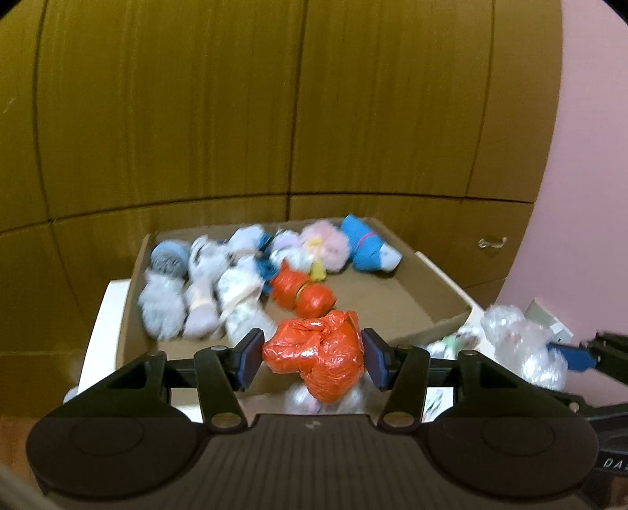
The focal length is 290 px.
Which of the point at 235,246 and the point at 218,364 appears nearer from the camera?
the point at 218,364

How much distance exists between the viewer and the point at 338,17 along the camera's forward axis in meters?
0.256

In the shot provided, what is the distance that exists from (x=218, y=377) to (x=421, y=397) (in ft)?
0.180

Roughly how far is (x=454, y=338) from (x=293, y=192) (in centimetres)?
25.6

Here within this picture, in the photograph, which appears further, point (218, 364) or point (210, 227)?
point (210, 227)

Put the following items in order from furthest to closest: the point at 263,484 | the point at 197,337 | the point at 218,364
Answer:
the point at 197,337 → the point at 218,364 → the point at 263,484

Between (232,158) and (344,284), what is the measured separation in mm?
196

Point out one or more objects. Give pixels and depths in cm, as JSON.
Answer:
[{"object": "orange bag", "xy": [314, 353], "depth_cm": 11.6}, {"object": "cardboard box", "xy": [393, 302], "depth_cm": 30.5}]

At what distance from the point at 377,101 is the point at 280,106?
0.128 metres

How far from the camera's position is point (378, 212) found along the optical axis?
1.344 feet

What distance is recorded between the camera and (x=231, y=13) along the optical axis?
8.89 inches

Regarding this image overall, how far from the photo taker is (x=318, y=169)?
13.91 inches

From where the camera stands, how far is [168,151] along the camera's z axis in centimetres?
28.8

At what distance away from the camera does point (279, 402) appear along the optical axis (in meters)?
0.177

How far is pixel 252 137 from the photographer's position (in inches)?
12.21

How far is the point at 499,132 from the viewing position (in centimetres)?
40.0

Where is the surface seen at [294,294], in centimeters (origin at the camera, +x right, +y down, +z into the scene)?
(-1.4, 3.9, 27.1)

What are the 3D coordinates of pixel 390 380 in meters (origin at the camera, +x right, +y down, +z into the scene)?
(0.029, 0.045, 0.091)
